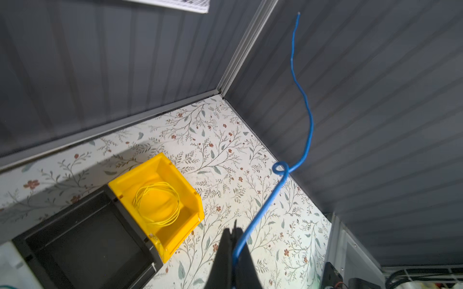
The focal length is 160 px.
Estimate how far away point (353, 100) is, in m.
0.514
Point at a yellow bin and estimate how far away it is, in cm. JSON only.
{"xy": [158, 170], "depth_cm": 41.8}
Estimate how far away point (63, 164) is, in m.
0.350
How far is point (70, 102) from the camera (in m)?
0.343
